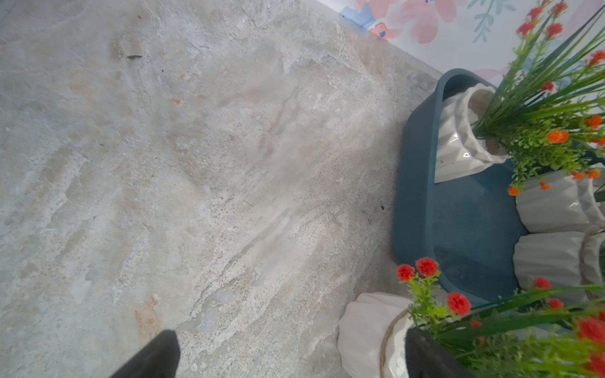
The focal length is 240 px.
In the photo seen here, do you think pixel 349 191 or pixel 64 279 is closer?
pixel 64 279

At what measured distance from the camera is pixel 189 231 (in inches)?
8.69

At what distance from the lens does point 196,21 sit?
10.85 inches

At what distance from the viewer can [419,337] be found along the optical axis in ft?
0.28

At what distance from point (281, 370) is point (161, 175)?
0.21 meters

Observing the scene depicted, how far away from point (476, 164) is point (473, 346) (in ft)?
0.65

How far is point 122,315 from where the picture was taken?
0.19m

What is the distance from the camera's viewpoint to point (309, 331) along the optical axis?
237 millimetres

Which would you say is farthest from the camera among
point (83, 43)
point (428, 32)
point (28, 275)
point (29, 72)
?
point (428, 32)

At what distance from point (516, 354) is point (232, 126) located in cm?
27.0

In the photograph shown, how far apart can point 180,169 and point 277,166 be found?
3.89 inches

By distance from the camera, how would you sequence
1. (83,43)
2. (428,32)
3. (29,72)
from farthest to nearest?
(428,32)
(83,43)
(29,72)

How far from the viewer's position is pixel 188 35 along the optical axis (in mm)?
267

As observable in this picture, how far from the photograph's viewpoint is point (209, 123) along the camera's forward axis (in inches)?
9.94

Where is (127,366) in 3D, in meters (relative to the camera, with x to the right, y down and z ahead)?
(-0.053, 0.050, 0.068)

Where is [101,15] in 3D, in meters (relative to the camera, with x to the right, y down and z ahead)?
(-0.201, -0.161, 0.239)

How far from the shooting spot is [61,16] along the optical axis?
226mm

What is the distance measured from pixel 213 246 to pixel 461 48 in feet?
1.47

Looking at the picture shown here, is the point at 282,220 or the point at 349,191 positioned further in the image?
the point at 349,191

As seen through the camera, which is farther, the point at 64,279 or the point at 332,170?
the point at 332,170

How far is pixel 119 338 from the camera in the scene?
0.18 metres

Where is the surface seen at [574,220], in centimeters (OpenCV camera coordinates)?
(36.0, 4.0, 33.5)

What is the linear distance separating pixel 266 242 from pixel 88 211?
6.16 inches
